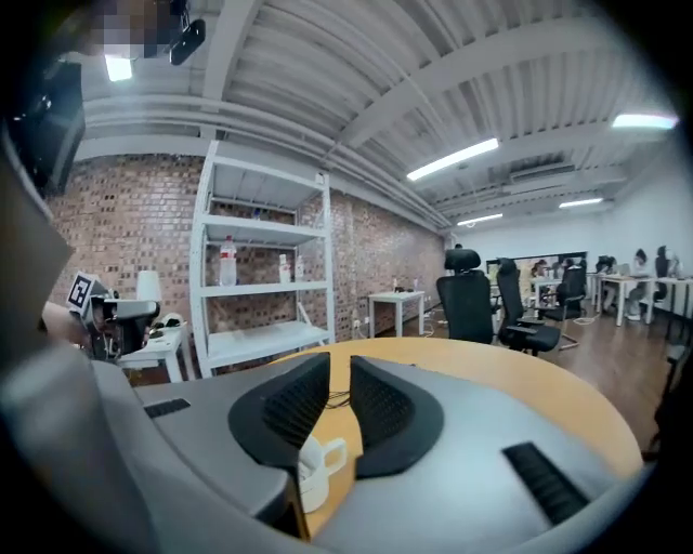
excess range of the spot at (357,260) relative to the spot at (370,133): 2.8 ft
the spot at (348,231) z distance from camera: 7.3 ft
additional distance the spot at (425,258) beyond the spot at (285,330): 8.0 ft
the spot at (330,135) depth: 5.6 ft
